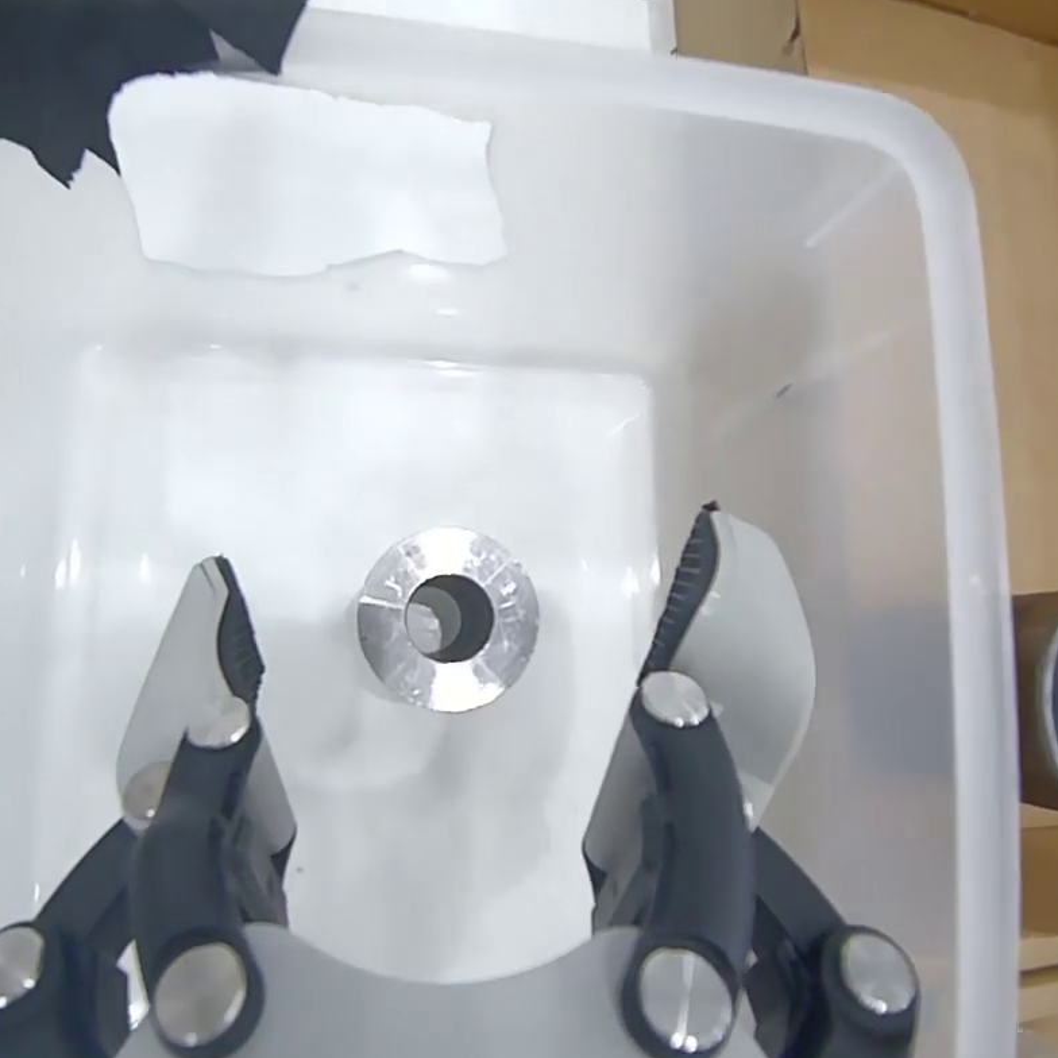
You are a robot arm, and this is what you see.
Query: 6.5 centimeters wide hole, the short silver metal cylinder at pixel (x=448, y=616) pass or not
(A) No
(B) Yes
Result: (B)
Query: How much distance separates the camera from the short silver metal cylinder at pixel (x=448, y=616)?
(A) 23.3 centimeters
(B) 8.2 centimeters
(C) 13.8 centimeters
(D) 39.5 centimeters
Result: (C)
